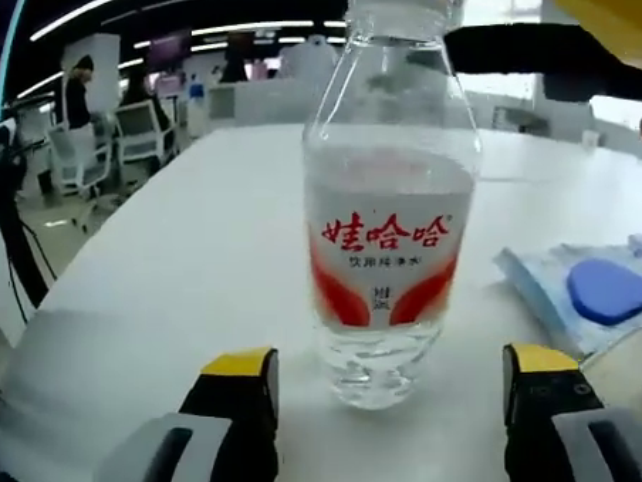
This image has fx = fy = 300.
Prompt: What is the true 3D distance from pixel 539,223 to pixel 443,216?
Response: Approximately 306 mm.

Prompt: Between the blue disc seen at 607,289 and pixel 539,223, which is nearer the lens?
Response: The blue disc seen at 607,289.

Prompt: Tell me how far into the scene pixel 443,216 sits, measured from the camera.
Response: Approximately 76 mm.

